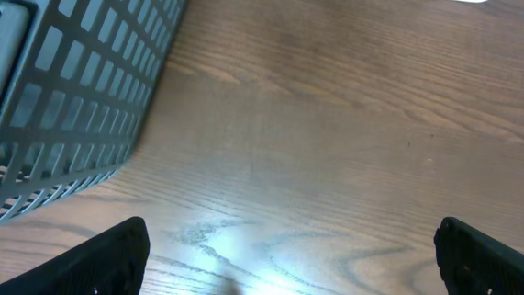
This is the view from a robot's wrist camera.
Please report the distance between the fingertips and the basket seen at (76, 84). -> approx. 199 millimetres
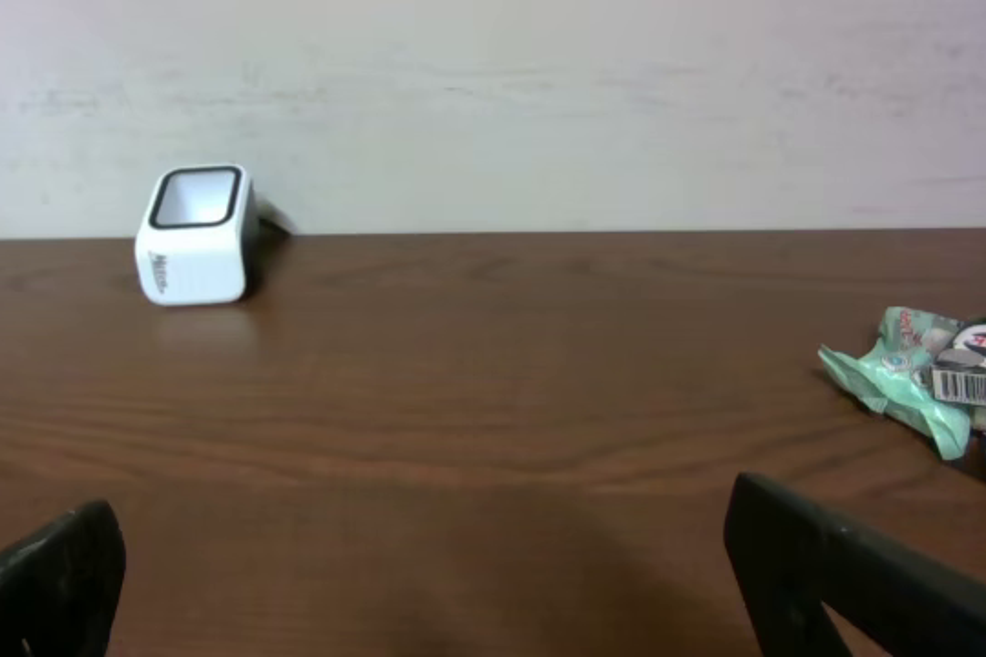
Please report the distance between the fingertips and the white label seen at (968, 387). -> approx. 368 millimetres
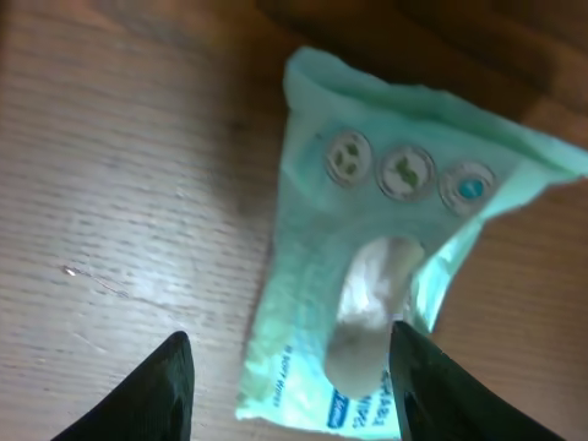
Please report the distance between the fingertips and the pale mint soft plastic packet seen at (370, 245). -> approx. 41 millimetres
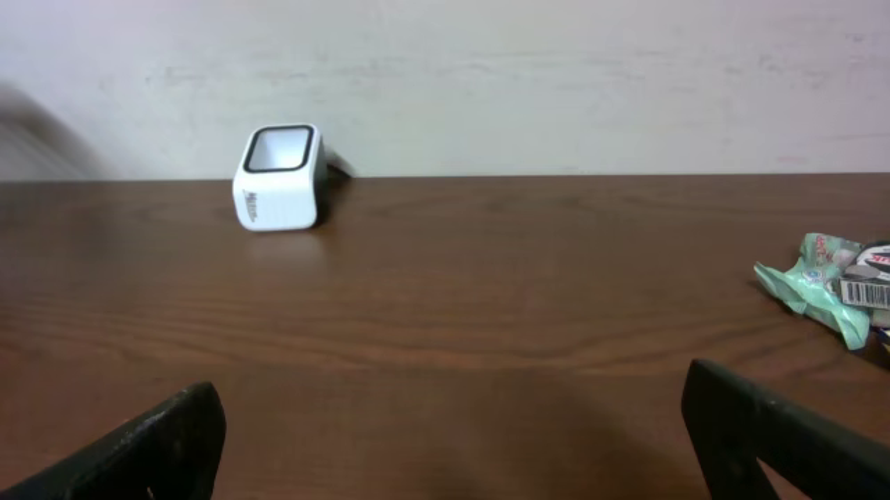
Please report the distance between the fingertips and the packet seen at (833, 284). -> approx. 372 millimetres
